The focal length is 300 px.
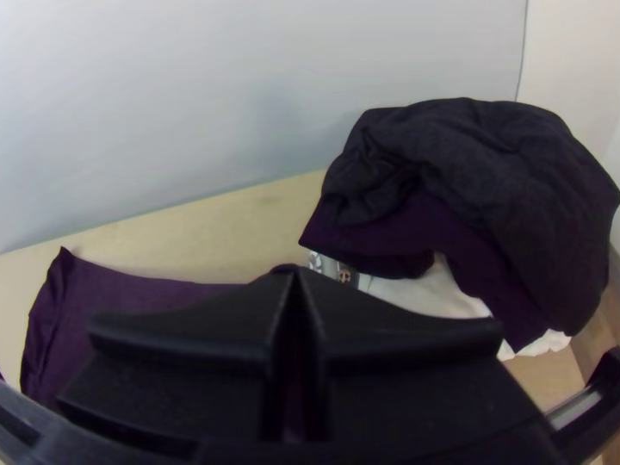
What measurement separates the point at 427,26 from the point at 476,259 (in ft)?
1.322

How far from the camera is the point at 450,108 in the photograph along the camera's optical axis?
0.779 feet

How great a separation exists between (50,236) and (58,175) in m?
0.196

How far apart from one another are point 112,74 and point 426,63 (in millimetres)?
509

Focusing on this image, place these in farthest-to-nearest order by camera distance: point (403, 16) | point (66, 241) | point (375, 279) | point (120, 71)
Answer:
point (66, 241) → point (403, 16) → point (120, 71) → point (375, 279)

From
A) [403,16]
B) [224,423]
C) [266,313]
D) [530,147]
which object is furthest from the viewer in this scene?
[403,16]

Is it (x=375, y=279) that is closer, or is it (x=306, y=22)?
(x=375, y=279)

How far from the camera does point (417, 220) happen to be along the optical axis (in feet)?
0.721

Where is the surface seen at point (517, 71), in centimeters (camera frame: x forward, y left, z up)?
(45.5, -46.2, 33.3)

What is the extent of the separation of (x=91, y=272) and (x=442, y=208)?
513 millimetres

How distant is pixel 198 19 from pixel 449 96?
45.6cm

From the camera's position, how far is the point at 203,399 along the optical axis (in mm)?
35

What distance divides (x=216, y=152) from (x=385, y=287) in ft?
1.146

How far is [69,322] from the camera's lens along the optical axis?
0.326 metres

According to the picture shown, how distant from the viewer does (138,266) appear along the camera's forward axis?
1.304ft

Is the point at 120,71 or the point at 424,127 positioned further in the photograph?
the point at 120,71

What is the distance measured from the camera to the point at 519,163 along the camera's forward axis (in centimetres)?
18.1

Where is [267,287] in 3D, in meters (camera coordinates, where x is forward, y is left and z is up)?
(0.078, 0.011, -0.015)

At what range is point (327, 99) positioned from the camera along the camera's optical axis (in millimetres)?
438

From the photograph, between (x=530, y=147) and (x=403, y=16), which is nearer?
(x=530, y=147)

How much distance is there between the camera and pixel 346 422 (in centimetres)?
3.3

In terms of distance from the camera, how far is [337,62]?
393 mm

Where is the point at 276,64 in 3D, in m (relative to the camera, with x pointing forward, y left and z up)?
(0.376, 0.047, 0.242)
